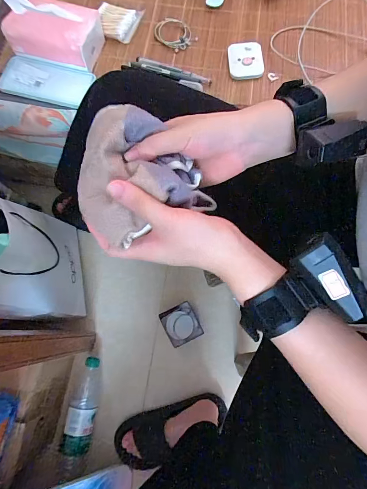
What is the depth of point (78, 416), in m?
0.640
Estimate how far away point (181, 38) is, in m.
0.593
